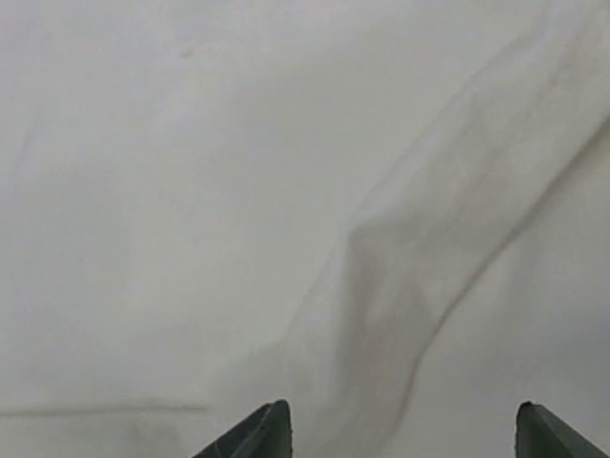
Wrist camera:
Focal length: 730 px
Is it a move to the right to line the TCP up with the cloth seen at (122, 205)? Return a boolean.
false
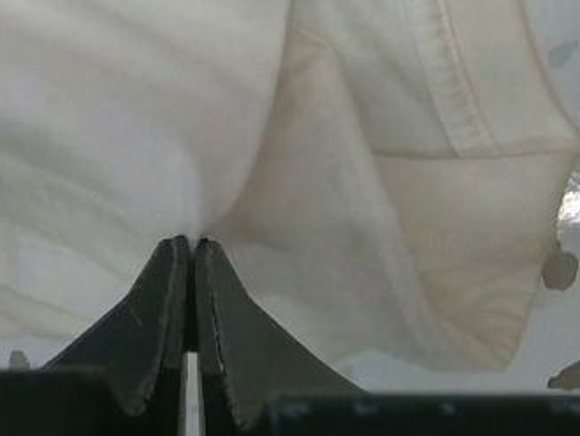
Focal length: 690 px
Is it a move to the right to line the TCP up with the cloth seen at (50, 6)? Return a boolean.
false
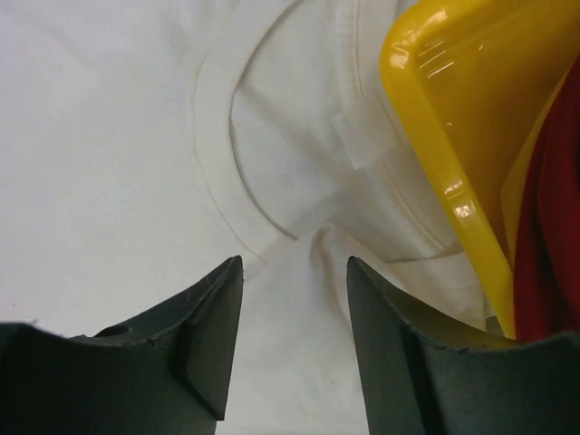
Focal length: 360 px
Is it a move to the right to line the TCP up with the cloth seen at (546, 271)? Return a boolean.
true
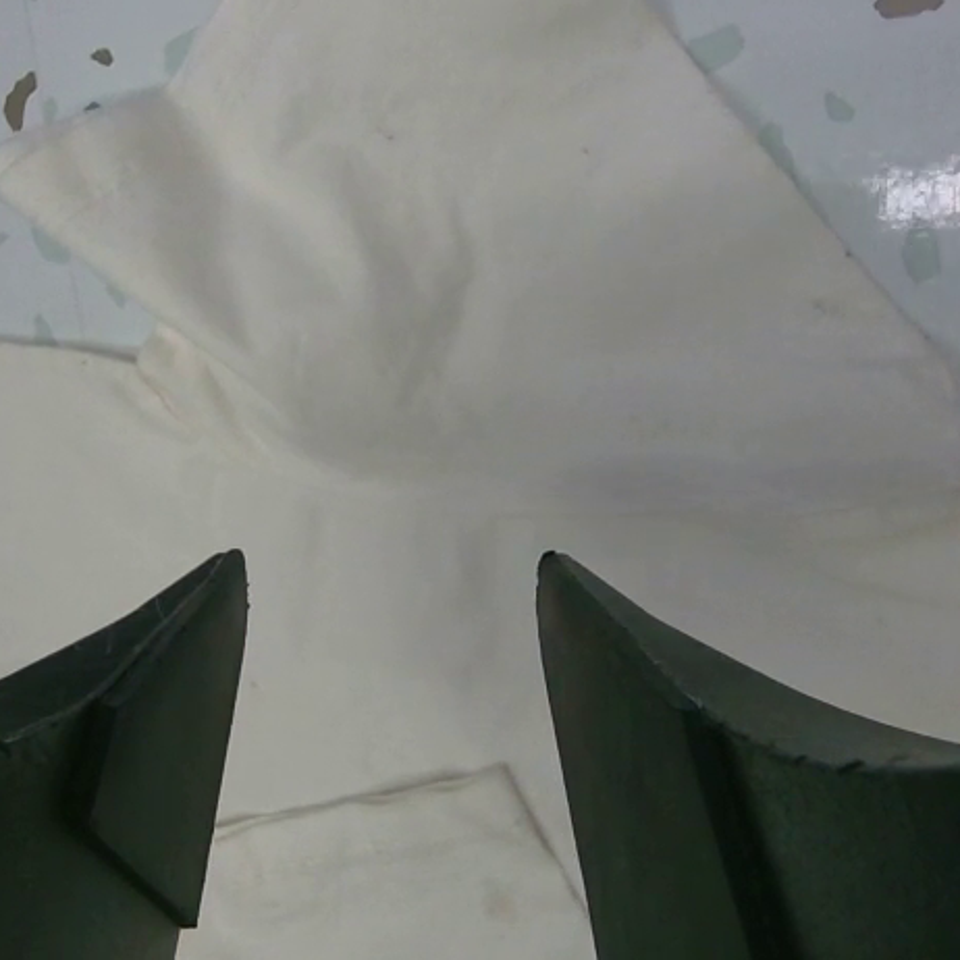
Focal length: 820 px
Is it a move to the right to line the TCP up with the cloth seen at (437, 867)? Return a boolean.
true
